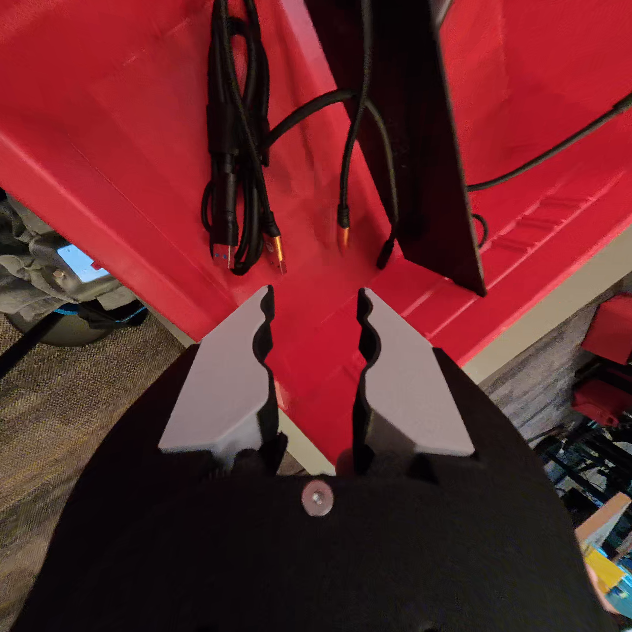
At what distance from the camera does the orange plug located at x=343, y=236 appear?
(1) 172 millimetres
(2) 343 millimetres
(1)
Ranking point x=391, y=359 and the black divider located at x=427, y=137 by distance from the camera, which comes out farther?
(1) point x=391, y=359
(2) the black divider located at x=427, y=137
(2)
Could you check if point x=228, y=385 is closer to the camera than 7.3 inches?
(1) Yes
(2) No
(1)
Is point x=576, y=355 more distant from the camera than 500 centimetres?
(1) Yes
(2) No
(2)
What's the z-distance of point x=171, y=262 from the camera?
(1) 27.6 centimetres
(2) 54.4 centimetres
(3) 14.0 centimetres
(3)
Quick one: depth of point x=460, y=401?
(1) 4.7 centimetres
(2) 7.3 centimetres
(2)
